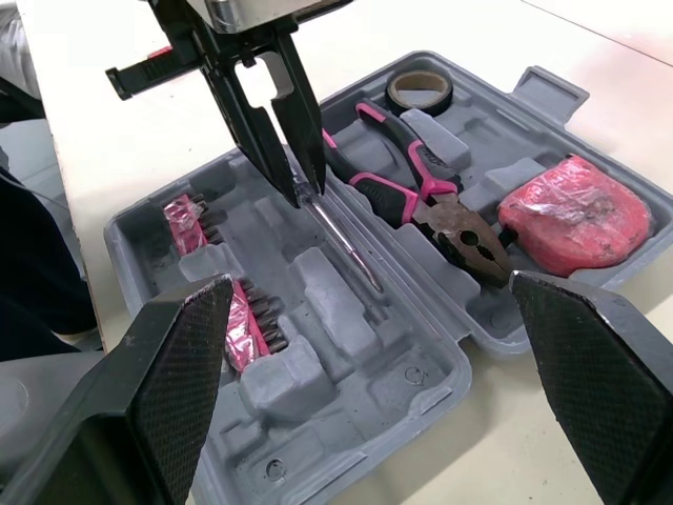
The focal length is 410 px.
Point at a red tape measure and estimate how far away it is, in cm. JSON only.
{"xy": [573, 216], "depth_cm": 18.9}
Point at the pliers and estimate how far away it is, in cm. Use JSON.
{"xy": [450, 221], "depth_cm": 20.5}
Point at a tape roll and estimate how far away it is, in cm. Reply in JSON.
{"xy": [420, 88], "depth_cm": 27.6}
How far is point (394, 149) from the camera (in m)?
0.254
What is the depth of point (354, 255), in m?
0.205
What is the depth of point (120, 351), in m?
0.064
